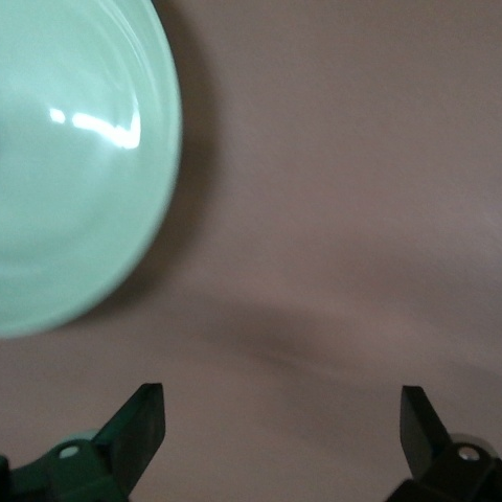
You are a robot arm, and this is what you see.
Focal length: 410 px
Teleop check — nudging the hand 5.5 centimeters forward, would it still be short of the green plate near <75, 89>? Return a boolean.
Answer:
False
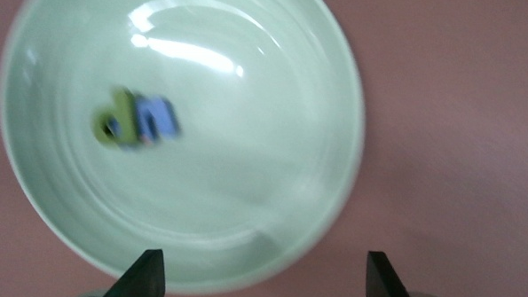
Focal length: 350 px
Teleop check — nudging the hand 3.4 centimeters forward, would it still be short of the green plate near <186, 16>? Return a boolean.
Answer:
True
